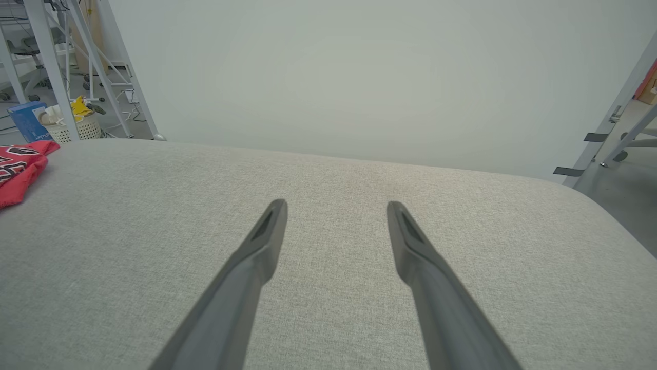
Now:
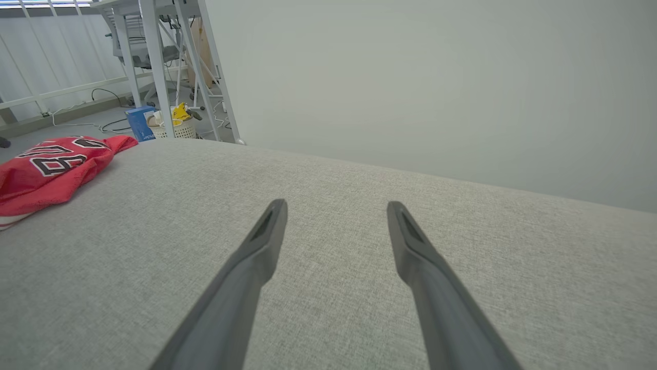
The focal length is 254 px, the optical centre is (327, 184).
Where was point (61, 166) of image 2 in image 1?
[8, 173]
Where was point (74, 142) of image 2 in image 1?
[8, 151]
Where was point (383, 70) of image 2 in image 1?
[283, 75]
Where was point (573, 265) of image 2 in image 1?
[376, 196]
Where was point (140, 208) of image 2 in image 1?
[97, 198]
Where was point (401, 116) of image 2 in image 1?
[301, 111]
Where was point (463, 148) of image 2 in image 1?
[347, 134]
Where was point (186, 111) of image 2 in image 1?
[86, 105]
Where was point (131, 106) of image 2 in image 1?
[7, 100]
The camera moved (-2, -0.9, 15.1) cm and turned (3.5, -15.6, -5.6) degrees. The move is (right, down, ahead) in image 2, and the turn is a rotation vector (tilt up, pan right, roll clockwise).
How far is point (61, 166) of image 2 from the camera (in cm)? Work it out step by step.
Same point in image 1: (8, 173)
Lens distortion: too large to triangulate
Estimated depth ≈ 30.6 cm
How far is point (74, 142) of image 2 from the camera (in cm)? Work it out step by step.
Same point in image 1: (8, 151)
Lens distortion: too large to triangulate
Estimated depth ≈ 35.1 cm
